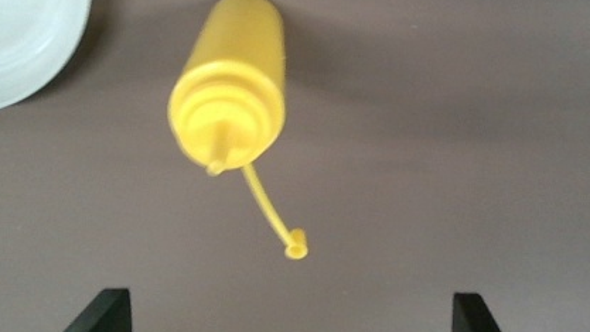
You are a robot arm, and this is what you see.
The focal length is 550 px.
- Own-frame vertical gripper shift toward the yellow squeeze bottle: Up
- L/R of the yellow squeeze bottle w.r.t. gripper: Left
